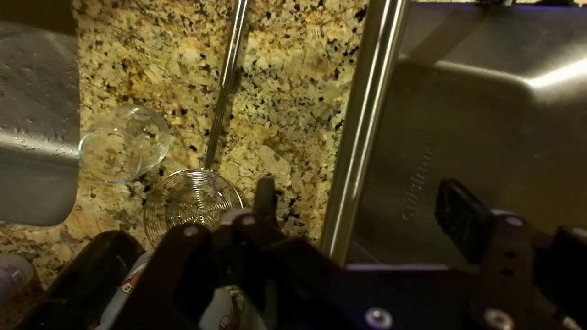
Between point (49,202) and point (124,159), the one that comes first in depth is point (124,159).
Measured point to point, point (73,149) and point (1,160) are 14 cm apart.
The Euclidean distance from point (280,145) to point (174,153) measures 16 cm.
